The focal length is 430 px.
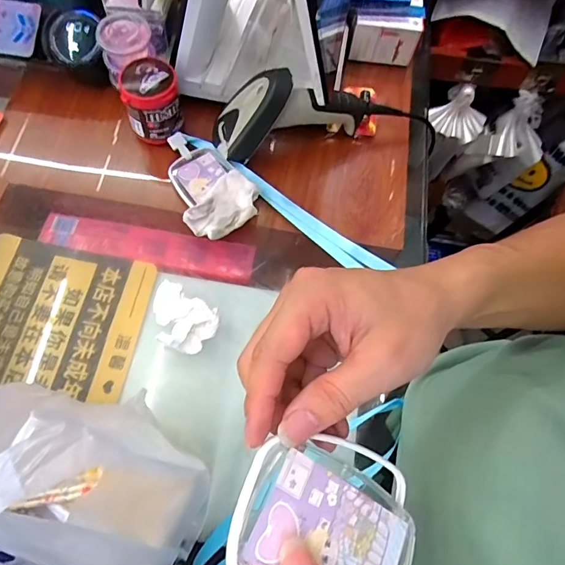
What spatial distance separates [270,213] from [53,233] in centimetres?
28.1

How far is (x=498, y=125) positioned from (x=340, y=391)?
1009 mm

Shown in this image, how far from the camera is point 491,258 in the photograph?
260 millimetres

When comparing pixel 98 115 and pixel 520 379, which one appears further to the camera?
pixel 98 115

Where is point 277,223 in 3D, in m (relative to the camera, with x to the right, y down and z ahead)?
(-0.007, -0.070, 0.515)

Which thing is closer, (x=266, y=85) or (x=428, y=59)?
(x=266, y=85)

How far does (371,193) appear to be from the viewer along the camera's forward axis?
1.775 ft

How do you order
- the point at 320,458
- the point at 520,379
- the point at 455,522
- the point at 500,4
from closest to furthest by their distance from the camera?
the point at 320,458 → the point at 455,522 → the point at 520,379 → the point at 500,4

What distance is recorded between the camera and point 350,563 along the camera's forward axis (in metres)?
0.221

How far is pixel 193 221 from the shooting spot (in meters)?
0.473

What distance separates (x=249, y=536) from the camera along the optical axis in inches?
7.87

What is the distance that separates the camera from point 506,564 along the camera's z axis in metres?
0.235

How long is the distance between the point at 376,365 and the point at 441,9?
88.2 cm

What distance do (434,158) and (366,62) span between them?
0.464 meters

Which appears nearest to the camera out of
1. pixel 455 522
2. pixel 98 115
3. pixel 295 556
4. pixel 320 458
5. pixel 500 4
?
pixel 295 556

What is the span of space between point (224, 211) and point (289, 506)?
335 millimetres

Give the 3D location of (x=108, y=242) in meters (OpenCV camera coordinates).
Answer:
(-0.221, -0.051, 0.540)

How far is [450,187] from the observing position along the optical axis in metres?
1.378

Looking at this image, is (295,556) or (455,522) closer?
(295,556)

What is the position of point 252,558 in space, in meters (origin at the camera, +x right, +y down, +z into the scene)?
(-0.014, 0.125, 0.198)

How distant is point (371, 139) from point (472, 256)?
36.2cm

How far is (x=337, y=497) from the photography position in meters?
0.226

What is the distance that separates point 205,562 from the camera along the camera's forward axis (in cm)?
36.6
